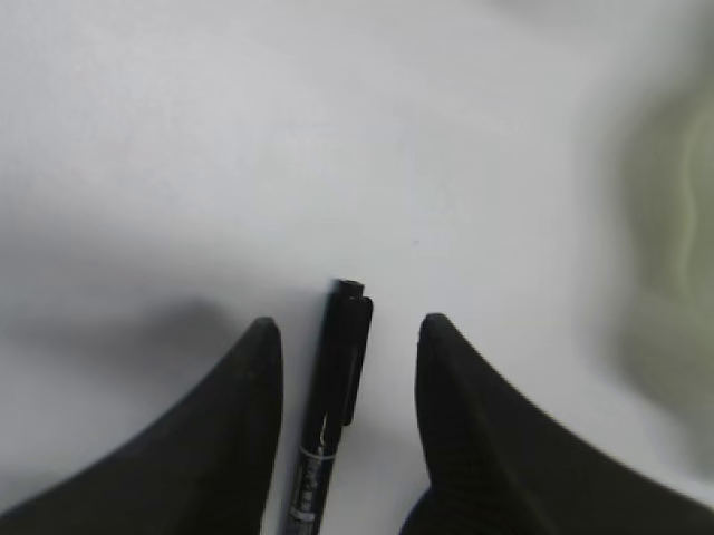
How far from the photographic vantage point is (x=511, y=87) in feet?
0.565

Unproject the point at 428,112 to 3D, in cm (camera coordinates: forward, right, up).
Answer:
(16.3, 2.1, 4.0)

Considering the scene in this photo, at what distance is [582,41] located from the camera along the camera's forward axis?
18.1cm

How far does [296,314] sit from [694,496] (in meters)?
0.176

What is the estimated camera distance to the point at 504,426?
0.078 meters

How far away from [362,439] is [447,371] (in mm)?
82

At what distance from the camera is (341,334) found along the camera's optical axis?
0.500ft

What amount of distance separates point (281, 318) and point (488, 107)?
0.294 feet

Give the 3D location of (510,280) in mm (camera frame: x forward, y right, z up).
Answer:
(178, 49, -11)

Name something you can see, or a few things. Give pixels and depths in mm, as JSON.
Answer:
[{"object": "pen", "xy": [333, 402], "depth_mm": 153}]

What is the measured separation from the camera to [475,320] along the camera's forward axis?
0.575ft

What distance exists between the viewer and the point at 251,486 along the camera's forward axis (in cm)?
9.0

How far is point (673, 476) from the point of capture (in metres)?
0.208

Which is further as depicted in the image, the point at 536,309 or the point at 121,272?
the point at 536,309

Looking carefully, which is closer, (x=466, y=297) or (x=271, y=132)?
(x=271, y=132)

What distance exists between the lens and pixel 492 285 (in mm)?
176

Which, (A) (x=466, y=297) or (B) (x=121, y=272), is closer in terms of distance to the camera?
(B) (x=121, y=272)

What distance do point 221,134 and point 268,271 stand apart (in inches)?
1.54
